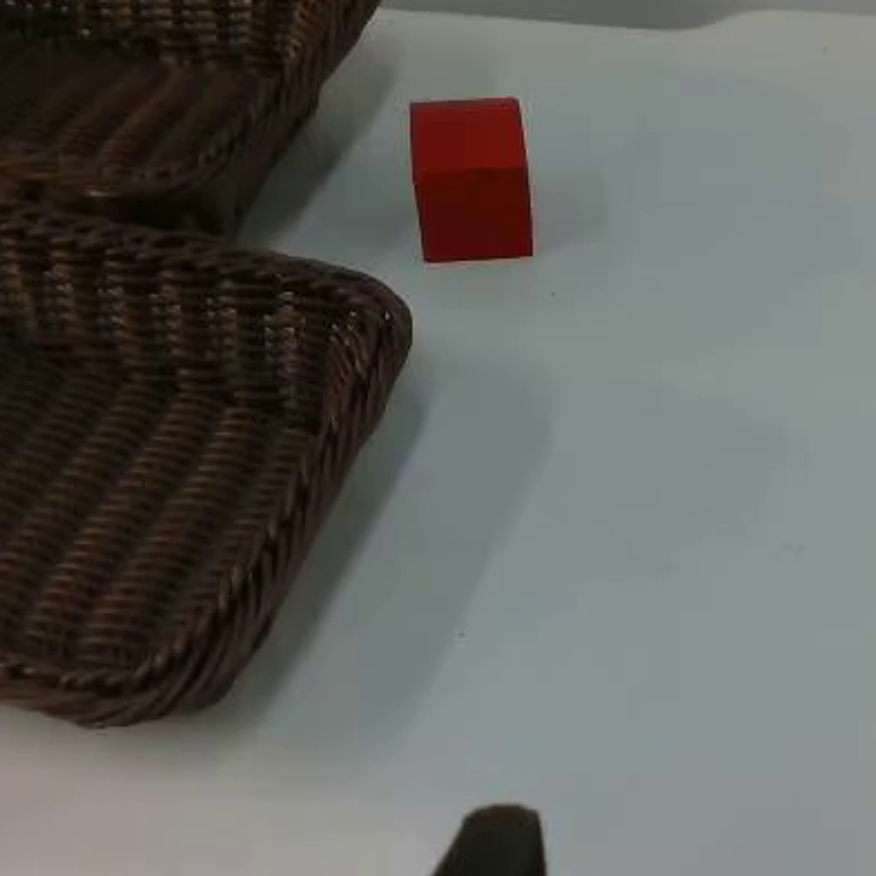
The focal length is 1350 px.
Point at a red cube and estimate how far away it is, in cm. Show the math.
Position in the image: (473, 177)
Edge pixels: (466, 100), (476, 262)
Size in the image = sqrt((476 - 466)**2 + (262 - 100)**2) = 162 px
Real size ~ 6.8 cm
Depth = focal length * real size / size in the image = 1350 * 6.8 / 162 = 56.7 cm
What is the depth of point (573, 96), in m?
0.683
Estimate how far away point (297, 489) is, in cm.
43.1
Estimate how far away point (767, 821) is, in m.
0.421
